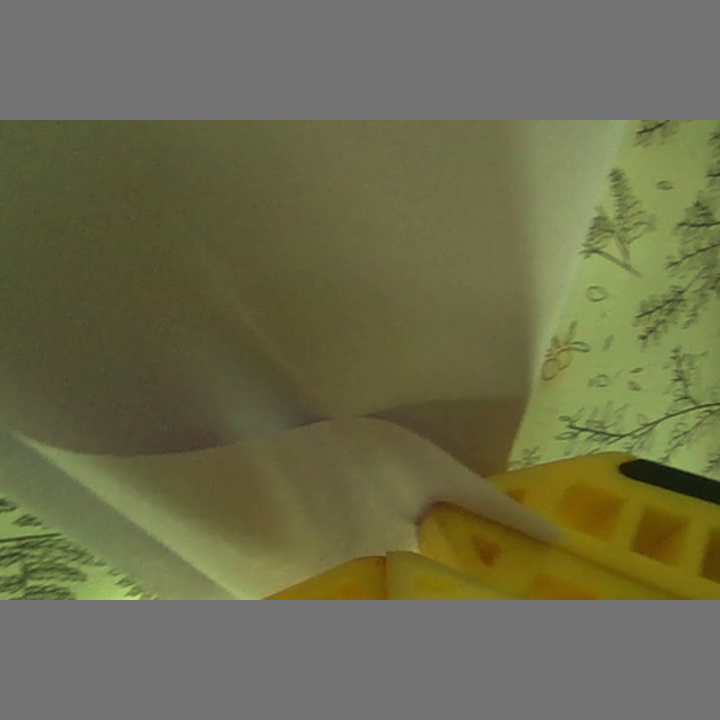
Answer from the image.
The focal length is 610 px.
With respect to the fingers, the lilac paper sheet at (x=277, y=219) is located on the left.
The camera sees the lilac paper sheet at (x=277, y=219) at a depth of 0.09 m.
